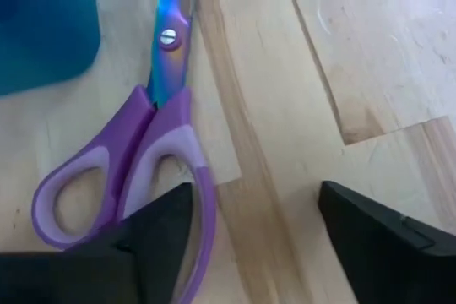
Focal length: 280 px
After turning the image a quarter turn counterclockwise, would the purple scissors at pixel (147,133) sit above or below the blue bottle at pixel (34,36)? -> above
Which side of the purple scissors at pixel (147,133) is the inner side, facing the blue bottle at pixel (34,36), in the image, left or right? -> left
